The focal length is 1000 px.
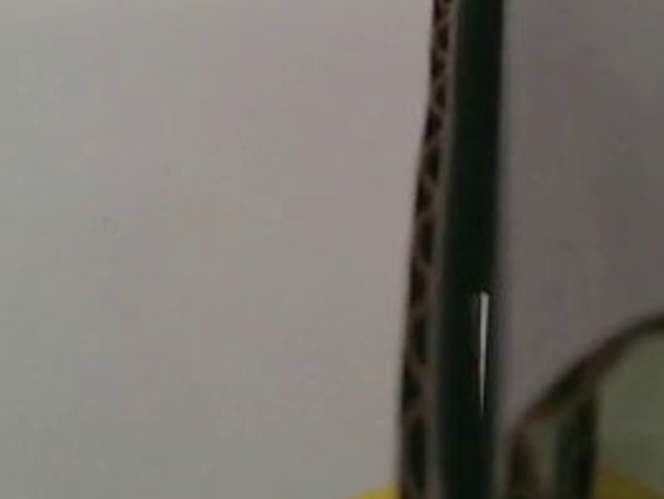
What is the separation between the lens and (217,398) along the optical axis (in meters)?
0.23

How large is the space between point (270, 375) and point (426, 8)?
126 mm

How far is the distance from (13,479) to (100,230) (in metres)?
0.06

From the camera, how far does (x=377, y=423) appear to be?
23.4cm

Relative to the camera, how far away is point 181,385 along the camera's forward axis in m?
0.23

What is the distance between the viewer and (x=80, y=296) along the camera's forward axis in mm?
236

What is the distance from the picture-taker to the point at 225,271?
0.24 metres

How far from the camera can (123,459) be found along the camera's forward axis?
22.1cm

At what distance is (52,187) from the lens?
0.814 ft

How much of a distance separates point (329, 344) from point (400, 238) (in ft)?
0.12

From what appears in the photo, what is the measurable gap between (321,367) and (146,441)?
4.2 cm

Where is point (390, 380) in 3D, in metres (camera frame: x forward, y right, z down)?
(0.239, 0.014, 0.030)

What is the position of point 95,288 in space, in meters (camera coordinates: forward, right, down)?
(0.237, -0.053, 0.008)

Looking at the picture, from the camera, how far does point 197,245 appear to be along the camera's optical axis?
0.25m

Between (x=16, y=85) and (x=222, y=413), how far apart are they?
99mm

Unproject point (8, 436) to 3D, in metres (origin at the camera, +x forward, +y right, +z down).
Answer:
(0.219, -0.065, 0.037)

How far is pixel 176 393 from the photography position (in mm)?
229
